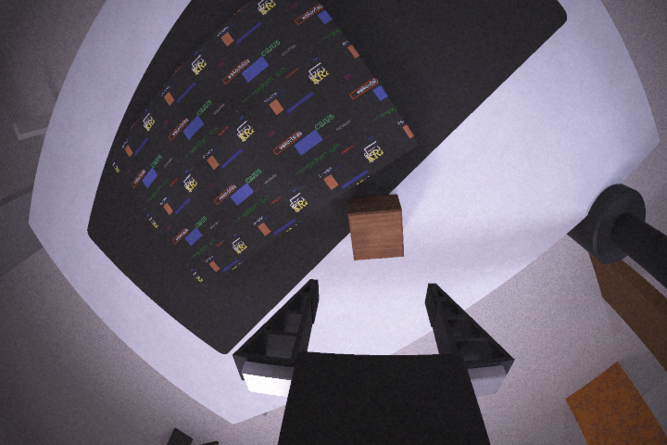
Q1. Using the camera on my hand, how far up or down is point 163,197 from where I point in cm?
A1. Up: 2.2cm.

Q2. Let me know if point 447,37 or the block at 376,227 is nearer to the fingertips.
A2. The block at 376,227.

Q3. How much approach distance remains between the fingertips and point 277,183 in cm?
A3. 9.5cm.

